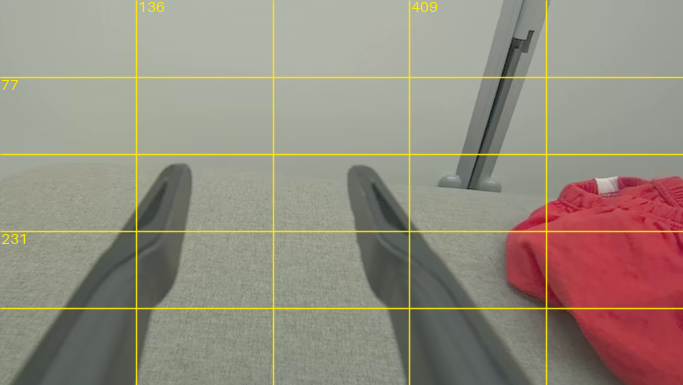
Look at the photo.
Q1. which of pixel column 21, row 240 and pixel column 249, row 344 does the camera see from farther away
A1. pixel column 21, row 240

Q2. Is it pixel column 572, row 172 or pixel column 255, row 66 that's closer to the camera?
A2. pixel column 255, row 66

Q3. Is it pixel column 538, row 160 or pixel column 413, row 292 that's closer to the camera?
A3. pixel column 413, row 292

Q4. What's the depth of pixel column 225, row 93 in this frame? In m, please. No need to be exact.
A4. around 0.68 m

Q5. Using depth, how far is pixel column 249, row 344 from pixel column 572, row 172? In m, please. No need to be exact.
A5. around 0.72 m

